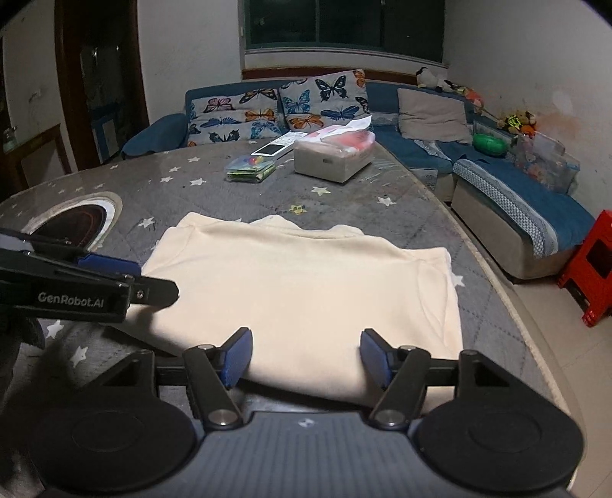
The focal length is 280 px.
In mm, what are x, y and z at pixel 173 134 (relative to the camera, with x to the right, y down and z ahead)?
(-807, -791, 1461)

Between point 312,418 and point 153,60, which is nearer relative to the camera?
point 312,418

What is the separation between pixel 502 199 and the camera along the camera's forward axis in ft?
3.729

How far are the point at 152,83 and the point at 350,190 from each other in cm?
220.2

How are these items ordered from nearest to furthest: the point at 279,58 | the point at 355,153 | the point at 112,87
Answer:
the point at 355,153 → the point at 279,58 → the point at 112,87

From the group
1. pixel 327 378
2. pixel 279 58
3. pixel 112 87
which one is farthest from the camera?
pixel 112 87

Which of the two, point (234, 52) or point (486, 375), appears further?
point (234, 52)

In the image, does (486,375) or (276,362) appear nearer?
(486,375)

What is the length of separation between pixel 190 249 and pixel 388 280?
17.6 centimetres

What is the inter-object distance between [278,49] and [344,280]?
2.607 meters

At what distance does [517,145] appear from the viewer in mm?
1398

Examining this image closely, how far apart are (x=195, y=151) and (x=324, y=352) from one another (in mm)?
544

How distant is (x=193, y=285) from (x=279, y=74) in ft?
7.459

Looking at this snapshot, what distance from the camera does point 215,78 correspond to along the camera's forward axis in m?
1.729

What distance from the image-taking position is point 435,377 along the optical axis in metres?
0.087

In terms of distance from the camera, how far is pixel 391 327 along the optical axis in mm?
173

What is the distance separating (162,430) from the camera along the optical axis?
46 mm

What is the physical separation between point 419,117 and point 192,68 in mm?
1748

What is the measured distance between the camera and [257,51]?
76.84 inches

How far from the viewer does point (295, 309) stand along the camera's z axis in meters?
0.184

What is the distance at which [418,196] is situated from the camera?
1.223 ft

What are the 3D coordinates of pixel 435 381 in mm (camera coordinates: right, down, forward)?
(46, 41, 88)

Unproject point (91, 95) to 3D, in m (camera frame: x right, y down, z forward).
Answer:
(-2.753, -2.174, 2.359)
